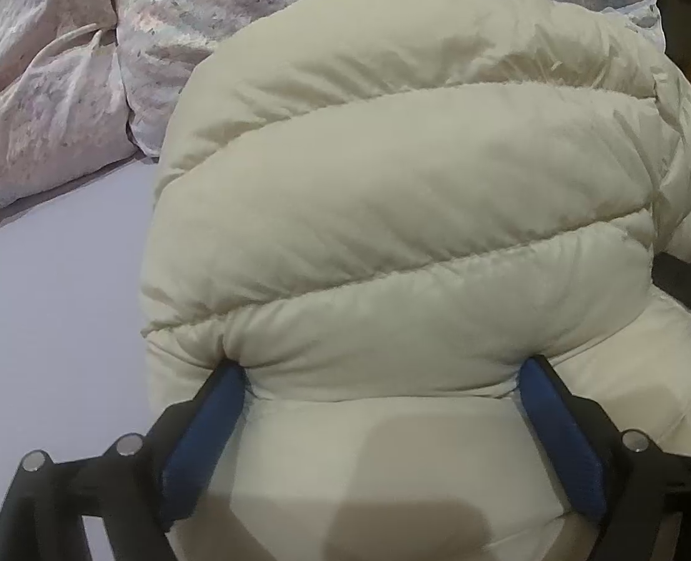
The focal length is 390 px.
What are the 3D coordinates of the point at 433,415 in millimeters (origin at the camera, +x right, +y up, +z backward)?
(24, -38, -101)

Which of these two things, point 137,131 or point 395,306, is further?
point 137,131

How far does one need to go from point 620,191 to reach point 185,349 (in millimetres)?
139

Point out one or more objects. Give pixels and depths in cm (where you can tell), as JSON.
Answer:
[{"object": "lilac bed sheet", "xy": [12, 333]}, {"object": "cream quilted puffer jacket", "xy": [418, 208], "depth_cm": 8.8}]

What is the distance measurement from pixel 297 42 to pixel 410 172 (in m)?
0.051

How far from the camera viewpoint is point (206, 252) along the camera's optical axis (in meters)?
0.095

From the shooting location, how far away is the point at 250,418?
10.7cm

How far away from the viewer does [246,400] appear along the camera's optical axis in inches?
4.34

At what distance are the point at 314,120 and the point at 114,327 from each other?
0.443ft

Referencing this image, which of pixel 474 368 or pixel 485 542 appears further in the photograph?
pixel 474 368

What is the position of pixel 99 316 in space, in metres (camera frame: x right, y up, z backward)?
(-0.121, -0.019, -0.160)

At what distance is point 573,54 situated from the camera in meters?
0.090

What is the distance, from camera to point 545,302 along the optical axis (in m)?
0.096

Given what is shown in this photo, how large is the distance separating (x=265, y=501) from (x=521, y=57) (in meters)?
0.143

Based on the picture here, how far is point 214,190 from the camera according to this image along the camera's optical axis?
0.095 meters

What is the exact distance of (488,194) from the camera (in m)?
0.088

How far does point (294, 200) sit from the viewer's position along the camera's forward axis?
3.52 inches

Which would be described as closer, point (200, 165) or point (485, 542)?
point (485, 542)
